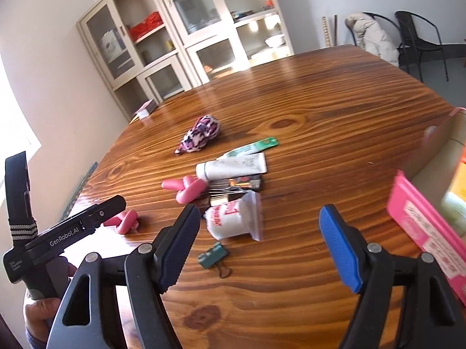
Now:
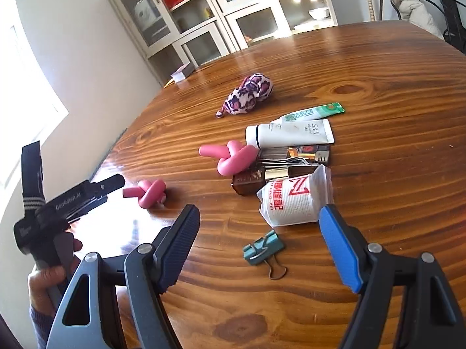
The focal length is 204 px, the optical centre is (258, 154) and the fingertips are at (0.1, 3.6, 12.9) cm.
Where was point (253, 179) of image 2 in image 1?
[203, 205]
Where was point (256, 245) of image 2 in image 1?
[207, 253]
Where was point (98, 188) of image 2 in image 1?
[96, 217]
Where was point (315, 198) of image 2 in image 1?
[246, 216]
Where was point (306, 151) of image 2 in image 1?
[243, 181]
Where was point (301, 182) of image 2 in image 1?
[232, 205]
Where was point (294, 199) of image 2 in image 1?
[228, 217]
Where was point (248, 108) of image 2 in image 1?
[200, 146]
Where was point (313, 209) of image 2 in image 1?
[242, 223]
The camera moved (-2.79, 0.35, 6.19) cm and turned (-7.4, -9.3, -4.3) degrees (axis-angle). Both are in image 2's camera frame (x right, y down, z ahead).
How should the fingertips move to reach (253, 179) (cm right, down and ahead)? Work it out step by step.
Match in image 1: (203, 205)
Lens distortion: too large to triangulate
Depth: about 19.5 cm
Right of the camera = (x - centre x) * depth / focal length = (253 - 258) * 19.5 / 204 = -0.5 cm
Down from the camera = (y - centre y) * depth / focal length = (179 - 154) * 19.5 / 204 = 2.4 cm
From the fingertips = (right, down, depth) - fingertips = (-0.5, 2.4, 19.5) - (0.1, 3.6, 12.9) = (-0.6, -1.2, 6.6) cm
Between the fingers? no
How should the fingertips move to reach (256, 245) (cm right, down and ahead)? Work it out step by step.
Match in image 1: (207, 253)
Lens distortion: too large to triangulate
Depth: about 15.9 cm
Right of the camera: about -0.1 cm
Down from the camera: about 7.7 cm
From the fingertips = (right, down, depth) - fingertips = (-0.1, 7.7, 15.9) - (0.1, 3.6, 12.9) = (-0.2, 4.1, 3.0) cm
Between the fingers? no
